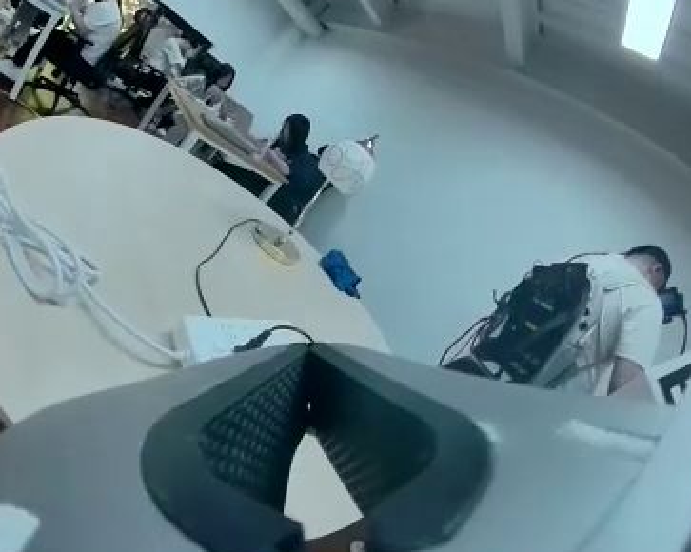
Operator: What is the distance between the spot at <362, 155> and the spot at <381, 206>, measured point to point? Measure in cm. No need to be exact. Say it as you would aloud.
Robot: one hundred sixty-six centimetres
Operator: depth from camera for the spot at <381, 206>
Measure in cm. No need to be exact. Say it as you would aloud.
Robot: two hundred twenty-one centimetres
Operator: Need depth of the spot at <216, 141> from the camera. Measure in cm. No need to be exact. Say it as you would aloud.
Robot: one hundred thirty-five centimetres
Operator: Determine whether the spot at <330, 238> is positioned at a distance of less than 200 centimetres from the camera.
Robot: no
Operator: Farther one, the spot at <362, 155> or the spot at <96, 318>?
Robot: the spot at <362, 155>
